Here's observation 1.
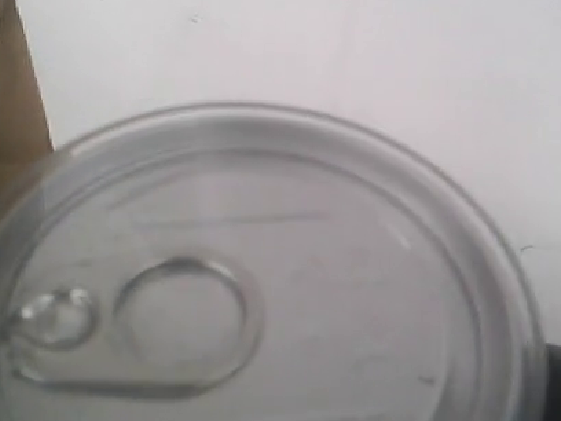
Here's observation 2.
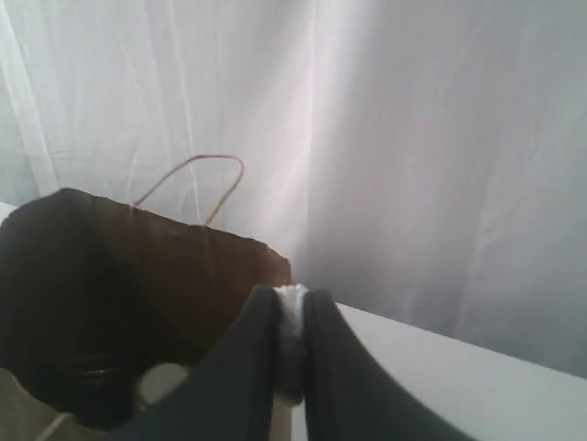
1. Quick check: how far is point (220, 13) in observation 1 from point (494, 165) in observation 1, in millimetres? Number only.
159
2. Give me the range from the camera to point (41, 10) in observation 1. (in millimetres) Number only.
339
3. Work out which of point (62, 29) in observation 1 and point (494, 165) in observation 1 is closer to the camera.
point (494, 165) in observation 1
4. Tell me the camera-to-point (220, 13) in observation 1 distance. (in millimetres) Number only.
344
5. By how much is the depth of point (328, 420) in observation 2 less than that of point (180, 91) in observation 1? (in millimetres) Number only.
234
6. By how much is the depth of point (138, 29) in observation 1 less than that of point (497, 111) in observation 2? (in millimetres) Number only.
175
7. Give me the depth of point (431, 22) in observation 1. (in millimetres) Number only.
346
